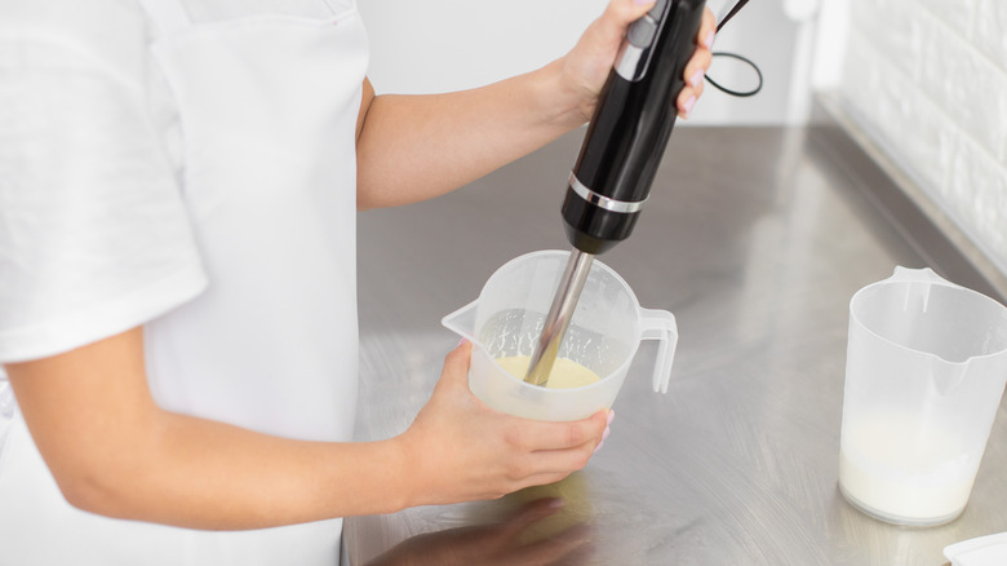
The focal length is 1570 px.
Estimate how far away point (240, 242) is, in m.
1.039
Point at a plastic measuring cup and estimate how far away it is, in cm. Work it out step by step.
Pixel: (581, 344)
Edge pixels: (442, 321), (677, 341)
Apparent size = √((677 - 442)² + (341 - 321)²) = 236 px
Physical size ≈ 17.8 cm
Depth = focal length · physical size / apparent size = 1570 · 17.8 / 236 = 118.4 cm
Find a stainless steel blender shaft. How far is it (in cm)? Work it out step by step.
Pixel: (559, 317)
Edge pixels: (533, 384), (584, 252)
Apparent size = √((584 - 533)² + (384 - 252)²) = 142 px
Physical size ≈ 10.0 cm
Depth = focal length · physical size / apparent size = 1570 · 10.0 / 142 = 110.6 cm
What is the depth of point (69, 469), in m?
0.953
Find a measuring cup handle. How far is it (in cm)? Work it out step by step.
Pixel: (666, 346)
Edge pixels: (657, 310), (665, 392)
Apparent size = √((665 - 657)² + (392 - 310)²) = 82 px
Physical size ≈ 6.0 cm
Depth = focal length · physical size / apparent size = 1570 · 6.0 / 82 = 114.9 cm
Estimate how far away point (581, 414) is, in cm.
112.0
